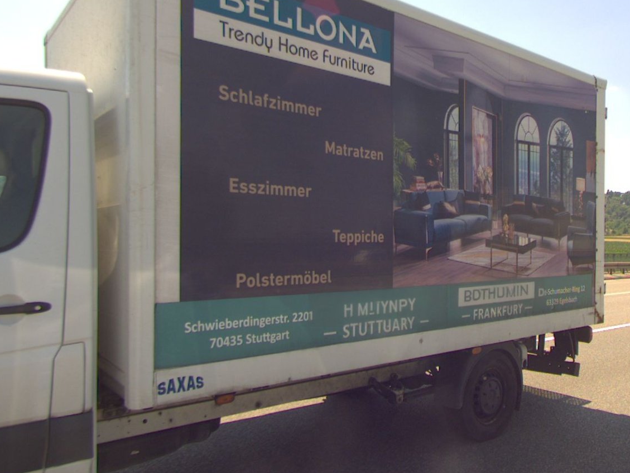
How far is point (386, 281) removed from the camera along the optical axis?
134 inches

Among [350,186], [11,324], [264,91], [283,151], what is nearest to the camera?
[11,324]

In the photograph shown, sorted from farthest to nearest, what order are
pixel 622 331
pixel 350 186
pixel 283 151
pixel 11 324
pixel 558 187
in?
pixel 622 331, pixel 558 187, pixel 350 186, pixel 283 151, pixel 11 324

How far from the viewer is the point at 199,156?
114 inches

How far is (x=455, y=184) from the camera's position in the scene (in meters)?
3.76

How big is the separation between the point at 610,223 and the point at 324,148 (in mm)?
3281

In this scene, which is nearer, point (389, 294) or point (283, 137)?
point (283, 137)

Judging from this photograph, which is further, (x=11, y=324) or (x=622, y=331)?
(x=622, y=331)

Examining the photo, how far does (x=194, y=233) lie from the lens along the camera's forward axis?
293 cm

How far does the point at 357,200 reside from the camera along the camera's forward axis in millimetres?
3306

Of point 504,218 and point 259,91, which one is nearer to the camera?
point 259,91

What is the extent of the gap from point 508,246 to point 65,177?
3.00 meters

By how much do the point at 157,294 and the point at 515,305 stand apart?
2674 millimetres

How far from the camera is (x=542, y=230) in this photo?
433cm

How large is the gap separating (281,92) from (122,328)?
2.48m

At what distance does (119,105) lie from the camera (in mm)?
2795

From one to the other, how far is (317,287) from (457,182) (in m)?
1.32

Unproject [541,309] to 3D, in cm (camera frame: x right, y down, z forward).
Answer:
(185, 57, 433)

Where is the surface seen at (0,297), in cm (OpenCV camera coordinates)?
(-128, 24, 244)

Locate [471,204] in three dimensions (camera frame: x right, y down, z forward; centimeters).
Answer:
(112, -22, 386)

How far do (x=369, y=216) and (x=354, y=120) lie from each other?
0.56 meters

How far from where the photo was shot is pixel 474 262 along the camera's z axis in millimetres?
3888

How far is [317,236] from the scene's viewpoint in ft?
10.3
